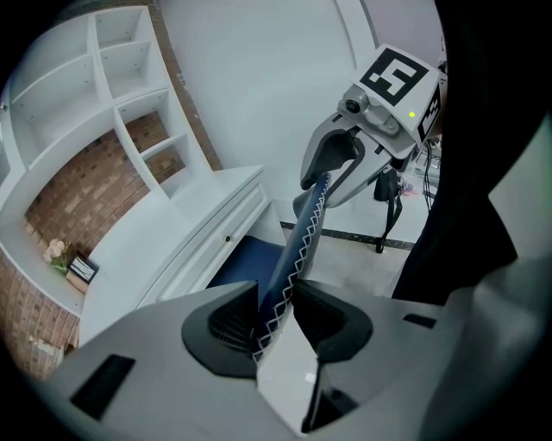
Question: Determine the distance from the black stand at (x=389, y=215) to the white desk at (x=172, y=251). (Unit: millimetres)
Answer: 1039 mm

Question: Answer this for the image: the point at (x=279, y=129) closer to the camera than the white desk at (x=172, y=251)?
Answer: no

Question: Between the black stand at (x=389, y=215) and the point at (x=352, y=219), which is further from where the shot was taken?
Answer: the point at (x=352, y=219)

Question: Calculate the distance from the point at (x=279, y=129) to the point at (x=352, y=219). (Unit: millimetres)
Answer: 751 mm

Question: Give me the range from the camera to the point at (x=174, y=230). (Unit: millimetres)
Answer: 325 mm

